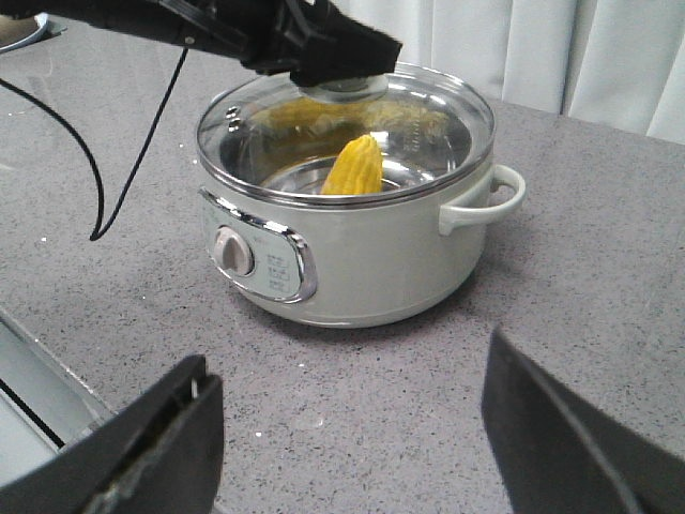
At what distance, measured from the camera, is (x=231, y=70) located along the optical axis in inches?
35.39

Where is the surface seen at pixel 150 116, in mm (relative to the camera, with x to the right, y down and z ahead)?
(-275, -187, 773)

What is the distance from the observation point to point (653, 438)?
13.84 inches

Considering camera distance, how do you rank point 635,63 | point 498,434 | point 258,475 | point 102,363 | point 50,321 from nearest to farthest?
point 498,434 → point 258,475 → point 102,363 → point 50,321 → point 635,63

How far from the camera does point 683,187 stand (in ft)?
1.89

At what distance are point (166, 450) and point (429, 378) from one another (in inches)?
13.02

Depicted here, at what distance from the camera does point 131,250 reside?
0.53m

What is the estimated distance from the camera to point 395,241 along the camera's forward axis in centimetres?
35.9

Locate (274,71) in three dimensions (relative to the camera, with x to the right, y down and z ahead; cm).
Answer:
(-4.4, -11.7, 35.8)

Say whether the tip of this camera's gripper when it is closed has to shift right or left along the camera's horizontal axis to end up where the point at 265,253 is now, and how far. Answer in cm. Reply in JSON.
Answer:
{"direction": "left", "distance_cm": 5.4}

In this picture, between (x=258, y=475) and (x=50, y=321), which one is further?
(x=50, y=321)

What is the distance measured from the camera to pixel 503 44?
2.334 ft

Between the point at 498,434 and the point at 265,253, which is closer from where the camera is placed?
the point at 498,434

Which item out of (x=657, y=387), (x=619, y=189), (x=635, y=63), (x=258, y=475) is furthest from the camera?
(x=635, y=63)

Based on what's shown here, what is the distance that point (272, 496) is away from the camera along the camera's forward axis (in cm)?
33.2

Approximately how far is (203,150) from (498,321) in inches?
10.79

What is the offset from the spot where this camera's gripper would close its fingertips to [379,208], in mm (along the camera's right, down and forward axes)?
(23, -55, 225)

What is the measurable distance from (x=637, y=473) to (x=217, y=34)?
0.33 metres

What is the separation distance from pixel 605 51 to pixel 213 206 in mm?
529

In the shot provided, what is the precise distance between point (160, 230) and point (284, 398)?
258 millimetres

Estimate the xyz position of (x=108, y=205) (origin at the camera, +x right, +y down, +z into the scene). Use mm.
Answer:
(-260, -44, 598)

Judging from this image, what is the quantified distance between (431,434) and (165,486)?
11.92 inches

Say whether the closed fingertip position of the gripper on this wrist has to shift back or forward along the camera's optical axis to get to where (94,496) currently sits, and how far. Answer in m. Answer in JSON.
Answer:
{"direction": "back", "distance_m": 0.051}

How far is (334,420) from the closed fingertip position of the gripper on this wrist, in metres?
0.27

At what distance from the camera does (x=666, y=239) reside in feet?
1.68

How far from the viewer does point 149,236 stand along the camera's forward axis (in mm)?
548

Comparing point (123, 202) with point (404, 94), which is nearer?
point (404, 94)
